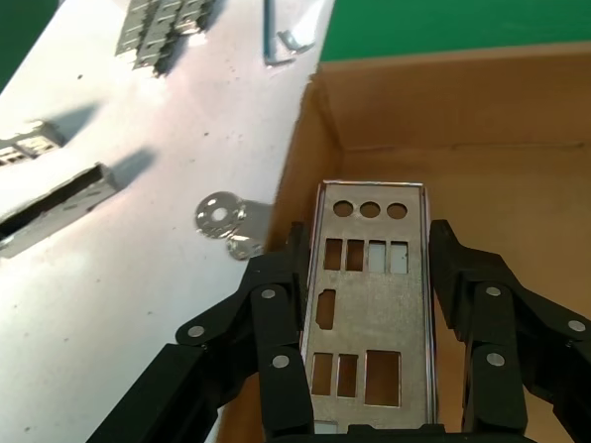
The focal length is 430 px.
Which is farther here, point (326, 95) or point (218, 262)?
point (218, 262)

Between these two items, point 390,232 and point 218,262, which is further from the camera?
point 218,262

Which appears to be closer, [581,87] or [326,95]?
[581,87]

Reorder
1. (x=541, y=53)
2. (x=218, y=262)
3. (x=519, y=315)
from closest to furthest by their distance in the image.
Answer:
(x=519, y=315)
(x=541, y=53)
(x=218, y=262)

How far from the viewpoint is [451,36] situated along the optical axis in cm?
26.7

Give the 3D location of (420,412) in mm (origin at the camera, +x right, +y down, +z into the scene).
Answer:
(39, 59, 128)

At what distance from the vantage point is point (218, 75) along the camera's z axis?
0.451 metres

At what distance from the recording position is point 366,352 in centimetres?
14.3

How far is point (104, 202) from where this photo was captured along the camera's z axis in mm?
425

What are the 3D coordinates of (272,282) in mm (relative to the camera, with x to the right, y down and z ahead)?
(-6, 18, 126)

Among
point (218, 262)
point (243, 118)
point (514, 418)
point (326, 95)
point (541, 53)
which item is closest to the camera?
point (514, 418)

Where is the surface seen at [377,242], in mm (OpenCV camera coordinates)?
(32, 8, 167)

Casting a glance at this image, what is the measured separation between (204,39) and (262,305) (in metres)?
0.445

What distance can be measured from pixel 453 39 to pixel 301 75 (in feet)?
0.567

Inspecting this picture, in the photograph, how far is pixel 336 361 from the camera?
143mm

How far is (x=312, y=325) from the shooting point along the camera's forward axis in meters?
0.151

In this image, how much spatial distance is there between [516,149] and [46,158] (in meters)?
0.465

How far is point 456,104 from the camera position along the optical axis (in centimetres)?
19.3

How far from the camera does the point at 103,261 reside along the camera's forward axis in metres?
0.392

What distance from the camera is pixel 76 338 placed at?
0.366m

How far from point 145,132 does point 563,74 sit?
38.4 centimetres

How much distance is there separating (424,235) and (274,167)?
21.9cm

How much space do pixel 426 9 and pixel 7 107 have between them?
508mm
